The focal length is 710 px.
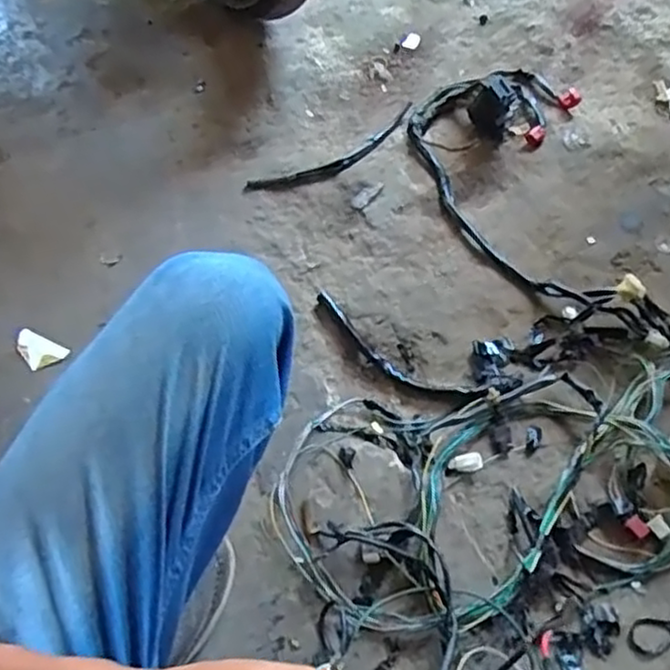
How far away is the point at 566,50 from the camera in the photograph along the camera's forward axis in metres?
1.069

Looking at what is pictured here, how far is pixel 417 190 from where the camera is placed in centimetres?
96.1

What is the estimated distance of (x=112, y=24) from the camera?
3.757 feet

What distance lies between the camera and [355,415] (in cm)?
82.0

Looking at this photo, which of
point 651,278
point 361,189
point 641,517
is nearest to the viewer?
point 641,517

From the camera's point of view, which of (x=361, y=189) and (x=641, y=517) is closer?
(x=641, y=517)

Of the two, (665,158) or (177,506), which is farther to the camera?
(665,158)

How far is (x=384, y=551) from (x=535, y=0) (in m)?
0.903

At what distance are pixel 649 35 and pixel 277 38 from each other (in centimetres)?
58.8

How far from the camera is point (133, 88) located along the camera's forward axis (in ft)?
3.539

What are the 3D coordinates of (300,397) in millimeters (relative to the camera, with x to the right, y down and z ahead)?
(-39, 73, 824)

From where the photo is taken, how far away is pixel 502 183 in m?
0.975

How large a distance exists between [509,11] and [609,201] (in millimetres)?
393

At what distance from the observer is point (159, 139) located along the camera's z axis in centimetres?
101.3

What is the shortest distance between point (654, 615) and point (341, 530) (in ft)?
1.040

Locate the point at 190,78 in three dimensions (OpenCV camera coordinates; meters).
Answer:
(-0.220, -0.392, 1.079)

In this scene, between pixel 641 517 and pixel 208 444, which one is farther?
pixel 641 517

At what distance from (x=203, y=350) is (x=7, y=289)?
0.593m

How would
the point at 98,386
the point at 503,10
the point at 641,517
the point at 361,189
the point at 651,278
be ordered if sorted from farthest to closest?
1. the point at 503,10
2. the point at 361,189
3. the point at 651,278
4. the point at 641,517
5. the point at 98,386

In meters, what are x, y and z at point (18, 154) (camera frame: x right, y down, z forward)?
(-0.454, -0.260, 1.032)

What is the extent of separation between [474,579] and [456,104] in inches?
26.25

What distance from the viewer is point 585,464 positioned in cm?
74.2

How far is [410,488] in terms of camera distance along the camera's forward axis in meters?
0.760
